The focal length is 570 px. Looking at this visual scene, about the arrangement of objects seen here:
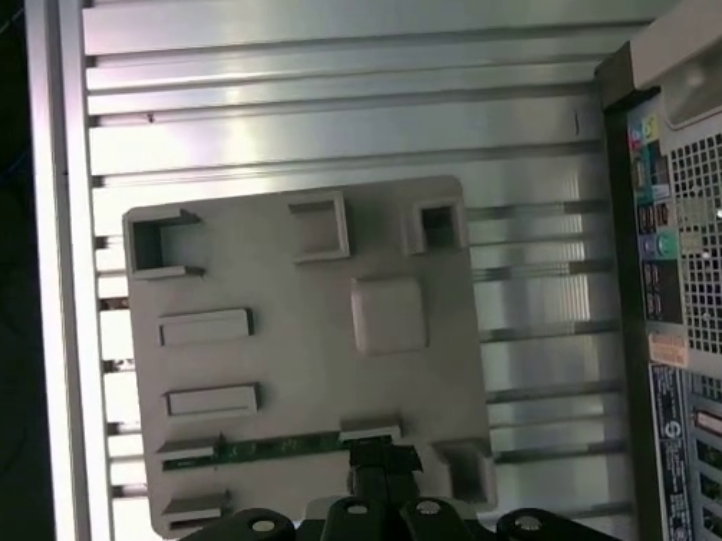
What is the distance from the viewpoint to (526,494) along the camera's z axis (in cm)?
37.4

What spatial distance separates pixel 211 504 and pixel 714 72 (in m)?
0.360

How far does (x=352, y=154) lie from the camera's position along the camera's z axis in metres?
0.370

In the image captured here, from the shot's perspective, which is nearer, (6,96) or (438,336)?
(438,336)

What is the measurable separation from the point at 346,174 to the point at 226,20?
0.129 m

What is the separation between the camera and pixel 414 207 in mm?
326

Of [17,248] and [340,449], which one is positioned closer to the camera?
[340,449]

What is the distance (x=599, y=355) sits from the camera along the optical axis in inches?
14.82

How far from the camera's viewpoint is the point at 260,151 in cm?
36.7

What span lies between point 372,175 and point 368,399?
14.3 cm

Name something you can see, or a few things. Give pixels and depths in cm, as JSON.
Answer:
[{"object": "grey tray", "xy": [307, 375], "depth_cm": 36.0}, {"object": "ribbed metal table", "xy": [322, 72], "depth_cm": 37.0}]

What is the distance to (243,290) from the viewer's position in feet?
1.174

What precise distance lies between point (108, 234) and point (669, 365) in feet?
1.163

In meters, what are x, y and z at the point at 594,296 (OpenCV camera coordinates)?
(0.153, 0.017, 0.377)

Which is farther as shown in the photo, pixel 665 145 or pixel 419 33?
pixel 419 33

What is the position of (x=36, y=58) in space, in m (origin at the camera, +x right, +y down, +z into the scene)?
(-0.212, -0.139, 0.358)

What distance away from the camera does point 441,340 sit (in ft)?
1.200

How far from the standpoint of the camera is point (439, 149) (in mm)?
373
